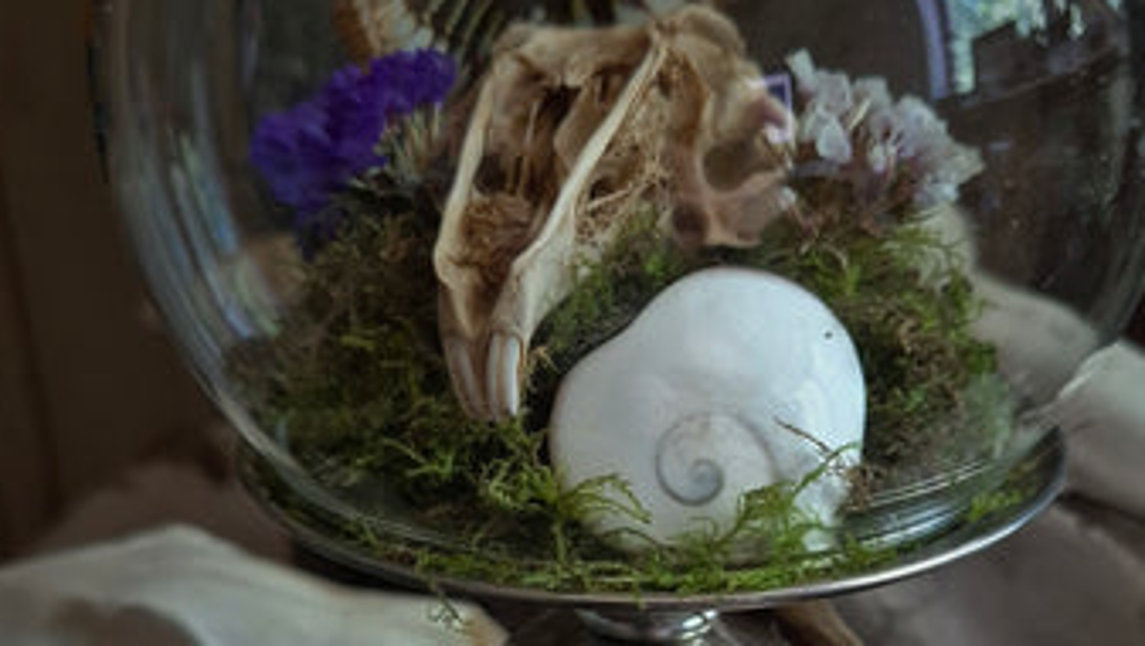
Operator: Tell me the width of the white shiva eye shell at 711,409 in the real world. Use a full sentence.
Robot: The white shiva eye shell at 711,409 is approximately 4 centimetres in width.
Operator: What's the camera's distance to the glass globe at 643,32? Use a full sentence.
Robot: Looking through the camera, the glass globe at 643,32 is about 28 centimetres away.
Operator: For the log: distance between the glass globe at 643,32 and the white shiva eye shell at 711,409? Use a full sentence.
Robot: Measured point to point, the glass globe at 643,32 and the white shiva eye shell at 711,409 are 5 centimetres apart.
